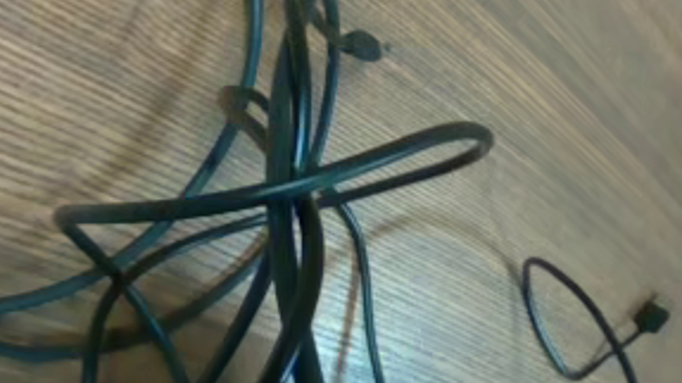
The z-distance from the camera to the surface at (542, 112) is 13.9 inches.
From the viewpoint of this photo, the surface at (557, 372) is 15.3 inches away.
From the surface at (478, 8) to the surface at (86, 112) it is 6.6 inches.
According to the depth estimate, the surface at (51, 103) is 8.2 inches from the camera.
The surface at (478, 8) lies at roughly 12.4 inches from the camera.
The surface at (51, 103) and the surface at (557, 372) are 11.2 inches apart.
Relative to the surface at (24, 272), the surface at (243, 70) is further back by 1.5 inches.
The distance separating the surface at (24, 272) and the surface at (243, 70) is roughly 3.6 inches.
